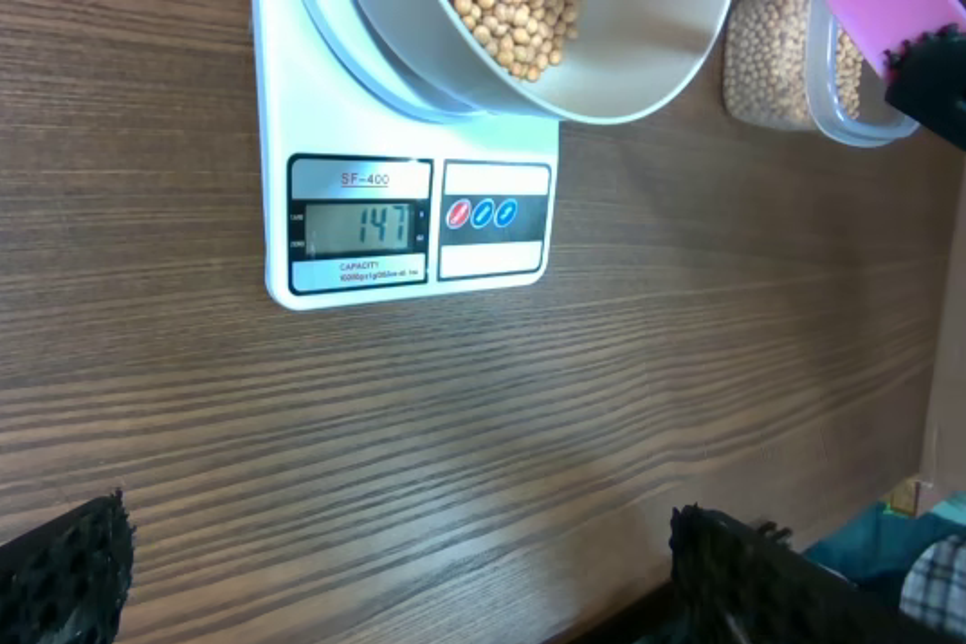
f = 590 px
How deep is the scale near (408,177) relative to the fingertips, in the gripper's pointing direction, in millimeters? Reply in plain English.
The approach depth from the fingertips to the scale near (408,177) is about 183 mm.
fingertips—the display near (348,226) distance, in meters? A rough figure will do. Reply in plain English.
The gap between the jaw tips and the display near (348,226) is about 0.17 m.
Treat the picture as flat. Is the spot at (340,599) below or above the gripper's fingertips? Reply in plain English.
The spot at (340,599) appears below the gripper's fingertips in the picture.
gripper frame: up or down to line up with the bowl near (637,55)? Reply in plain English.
In the gripper's frame, the vertical direction toward the bowl near (637,55) is up.
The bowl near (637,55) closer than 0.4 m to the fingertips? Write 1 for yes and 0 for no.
1
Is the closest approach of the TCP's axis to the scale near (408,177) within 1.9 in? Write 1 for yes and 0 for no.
1
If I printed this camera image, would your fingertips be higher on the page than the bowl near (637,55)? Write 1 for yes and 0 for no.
0.
